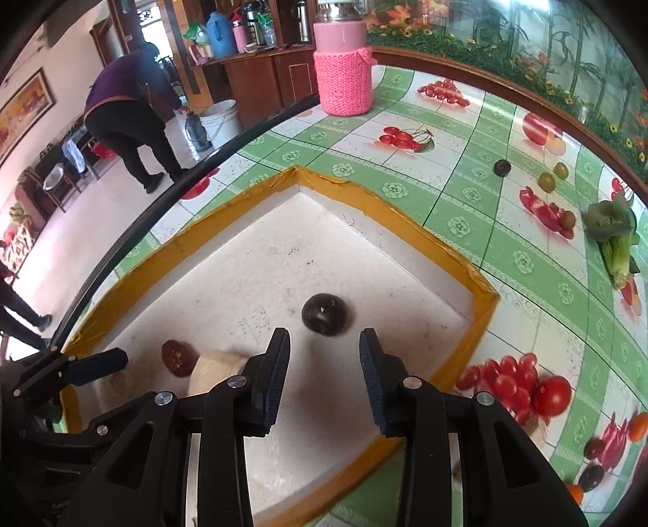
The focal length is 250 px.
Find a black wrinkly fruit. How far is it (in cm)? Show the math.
Pixel: (322, 311)
Endpoints: (303, 306), (346, 321)
Apparent size = sqrt((346 - 303)^2 + (321 - 306)^2) = 46 px
Actual size ≈ 2.7 cm
Depth = focal length * actual size / apparent size = 250 * 2.7 / 46 = 14.7 cm
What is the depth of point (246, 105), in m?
1.265
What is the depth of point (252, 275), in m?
0.181
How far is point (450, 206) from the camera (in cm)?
20.0
